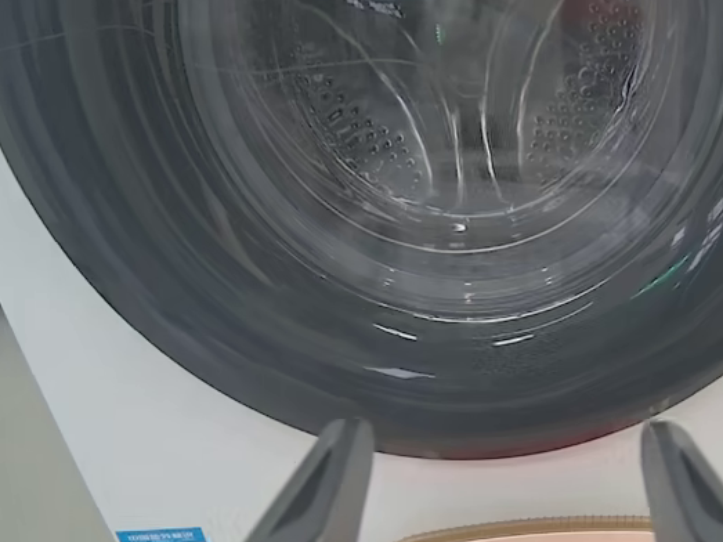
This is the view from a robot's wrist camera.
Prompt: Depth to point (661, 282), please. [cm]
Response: 38 centimetres.

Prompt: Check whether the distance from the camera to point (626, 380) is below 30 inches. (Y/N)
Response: Y.

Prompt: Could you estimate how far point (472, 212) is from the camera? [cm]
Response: 45 centimetres.

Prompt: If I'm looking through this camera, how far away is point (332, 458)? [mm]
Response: 93 millimetres.

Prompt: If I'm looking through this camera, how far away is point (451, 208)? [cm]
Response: 45 centimetres.

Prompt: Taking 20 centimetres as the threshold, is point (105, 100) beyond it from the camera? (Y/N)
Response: Y.

